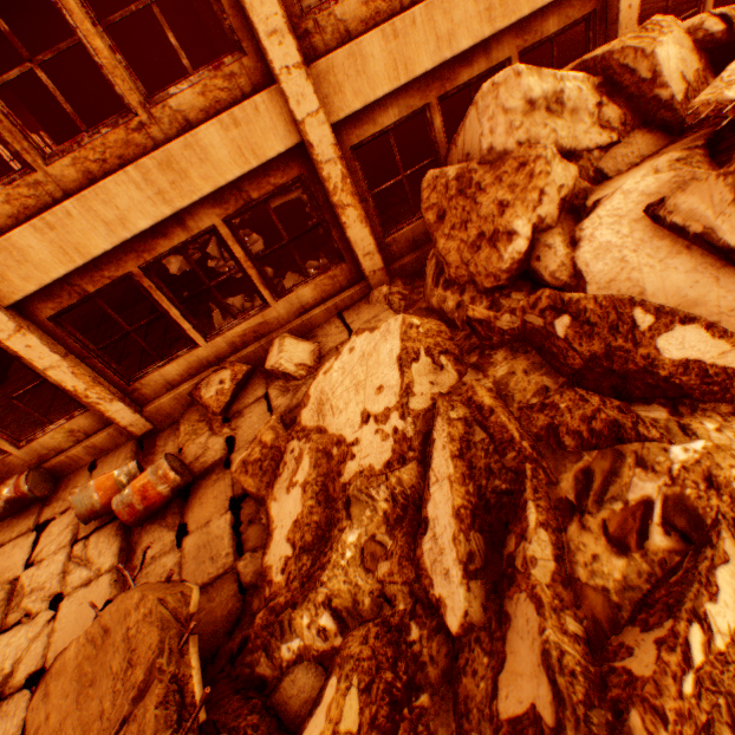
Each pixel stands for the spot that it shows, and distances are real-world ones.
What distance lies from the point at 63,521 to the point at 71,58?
10741 millimetres

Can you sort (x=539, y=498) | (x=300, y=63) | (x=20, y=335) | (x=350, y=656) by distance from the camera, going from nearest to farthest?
(x=350, y=656)
(x=539, y=498)
(x=300, y=63)
(x=20, y=335)

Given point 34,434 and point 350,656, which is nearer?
point 350,656

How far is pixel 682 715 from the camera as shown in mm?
1651

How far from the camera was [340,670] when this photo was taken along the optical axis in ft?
8.19

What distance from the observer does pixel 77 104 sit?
962 cm

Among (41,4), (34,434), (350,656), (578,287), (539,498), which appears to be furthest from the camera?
(41,4)

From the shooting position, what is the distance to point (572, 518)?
2783mm

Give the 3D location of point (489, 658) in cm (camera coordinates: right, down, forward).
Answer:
(83, 197, 256)

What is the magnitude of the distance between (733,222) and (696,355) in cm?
148

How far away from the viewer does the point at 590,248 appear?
407 cm

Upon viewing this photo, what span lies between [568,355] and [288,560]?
3.22m

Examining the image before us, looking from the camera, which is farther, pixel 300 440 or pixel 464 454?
pixel 300 440

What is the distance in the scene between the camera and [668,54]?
4.64 meters

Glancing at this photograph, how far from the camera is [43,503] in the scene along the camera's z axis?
6.45 m

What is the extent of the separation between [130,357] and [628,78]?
985cm

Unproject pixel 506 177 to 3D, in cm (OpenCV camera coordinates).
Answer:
(161, -220, 439)

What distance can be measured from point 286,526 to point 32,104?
1462cm

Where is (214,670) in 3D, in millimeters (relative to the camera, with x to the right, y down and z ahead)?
(-1470, 2909, 3631)

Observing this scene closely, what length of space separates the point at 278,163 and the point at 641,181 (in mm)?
4429

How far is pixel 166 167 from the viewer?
4.79 m

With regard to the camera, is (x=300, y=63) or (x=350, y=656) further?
(x=300, y=63)

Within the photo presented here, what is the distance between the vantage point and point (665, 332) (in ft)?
9.40
